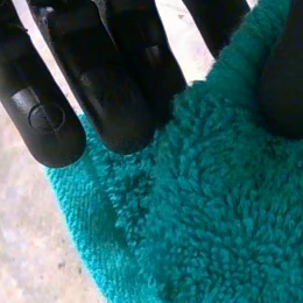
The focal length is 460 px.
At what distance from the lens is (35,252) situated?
26.84 inches

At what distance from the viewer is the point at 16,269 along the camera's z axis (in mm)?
688

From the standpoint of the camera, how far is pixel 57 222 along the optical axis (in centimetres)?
68.0

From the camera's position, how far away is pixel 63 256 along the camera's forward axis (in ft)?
2.13

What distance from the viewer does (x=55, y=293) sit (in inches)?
24.92

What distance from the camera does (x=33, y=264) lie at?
67.4 centimetres

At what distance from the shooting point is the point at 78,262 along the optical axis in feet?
2.07

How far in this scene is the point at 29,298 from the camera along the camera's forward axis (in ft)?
2.14

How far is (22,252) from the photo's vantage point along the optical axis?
69.5 cm
